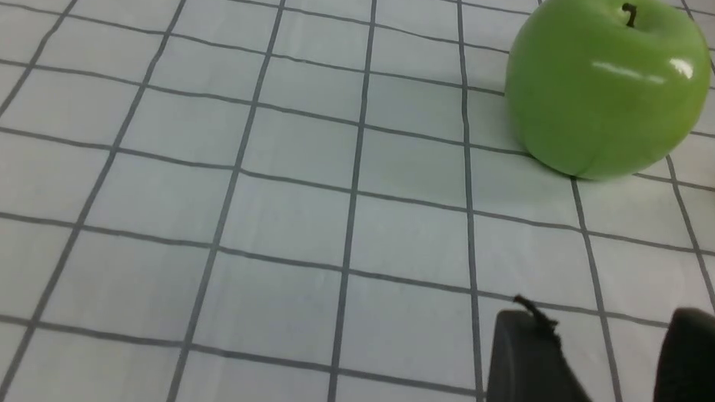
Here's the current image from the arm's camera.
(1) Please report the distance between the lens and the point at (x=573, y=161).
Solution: 28.5 cm
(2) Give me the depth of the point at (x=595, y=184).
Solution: 30.2 cm
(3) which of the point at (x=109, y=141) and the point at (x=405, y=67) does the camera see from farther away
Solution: The point at (x=405, y=67)
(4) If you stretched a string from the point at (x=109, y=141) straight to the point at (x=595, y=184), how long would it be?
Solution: 20.2 cm
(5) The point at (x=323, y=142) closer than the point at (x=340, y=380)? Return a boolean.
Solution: False
